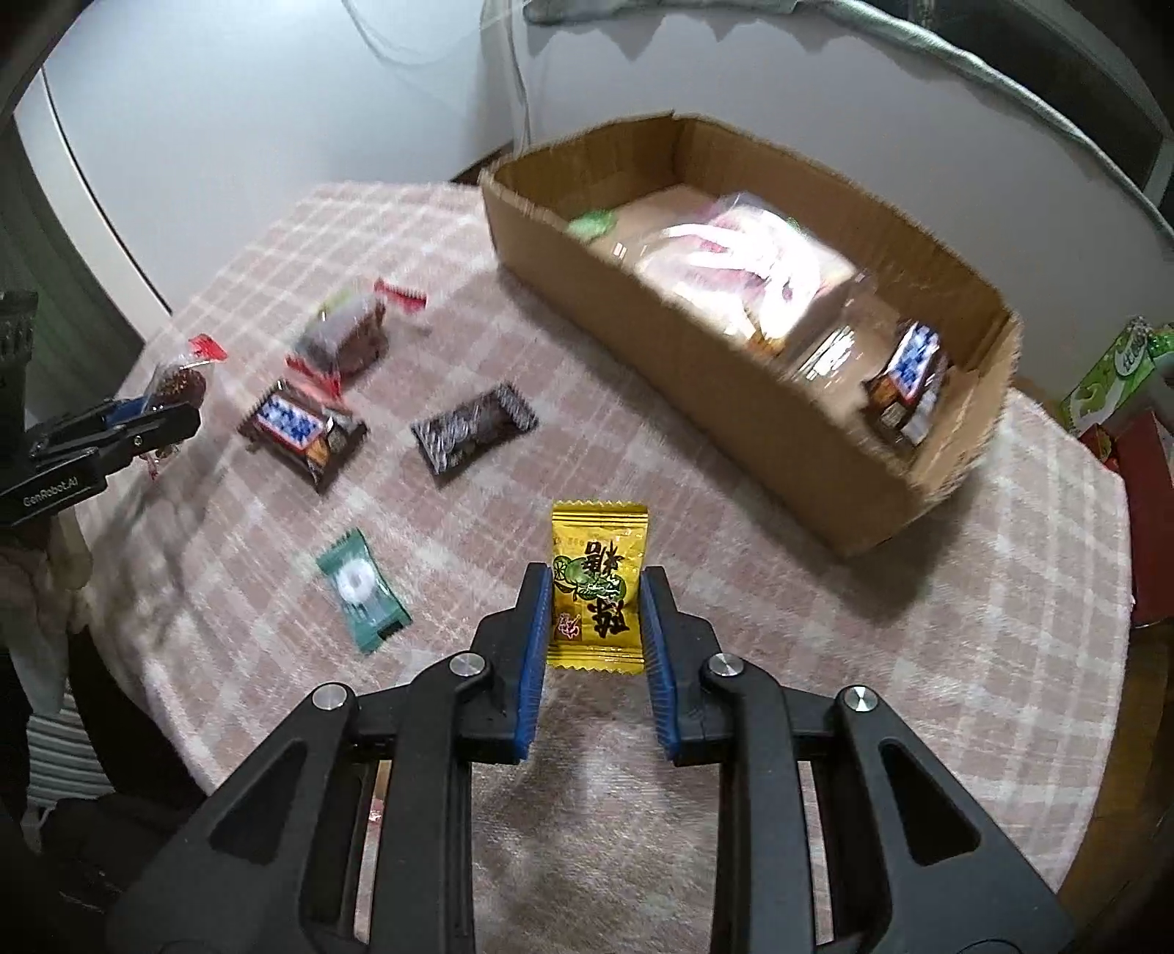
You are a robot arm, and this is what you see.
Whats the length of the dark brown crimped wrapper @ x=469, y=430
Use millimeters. 51 mm
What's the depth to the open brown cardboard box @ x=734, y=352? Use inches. 5.3 in
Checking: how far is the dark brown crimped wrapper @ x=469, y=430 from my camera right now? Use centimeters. 18.7 cm
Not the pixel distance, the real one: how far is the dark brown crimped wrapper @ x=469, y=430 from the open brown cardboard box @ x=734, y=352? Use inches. 4.4 in
